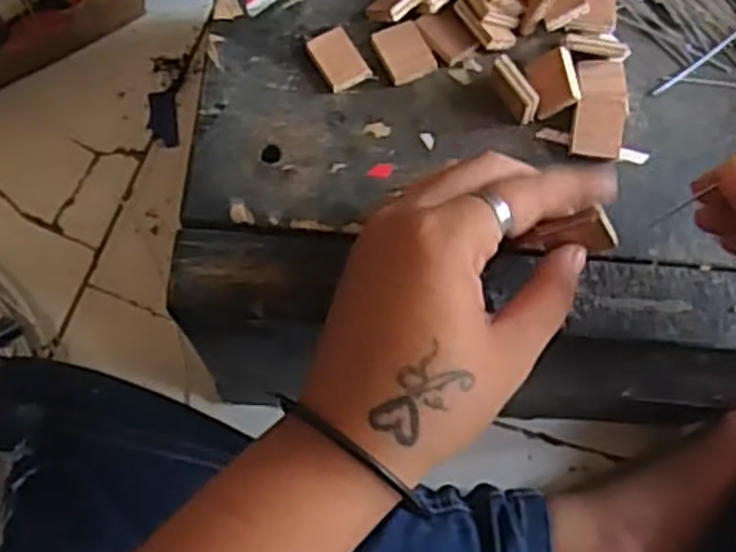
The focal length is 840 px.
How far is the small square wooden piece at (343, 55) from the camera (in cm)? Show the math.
Opposite edges: (320, 33), (354, 86)
Physical size ≈ 2.6 cm
Size in pixels = √((354 - 320)² + (86 - 33)²) = 63 px
Depth = focal length · physical size / size in pixels = 840 · 2.6 / 63 = 34.7 cm
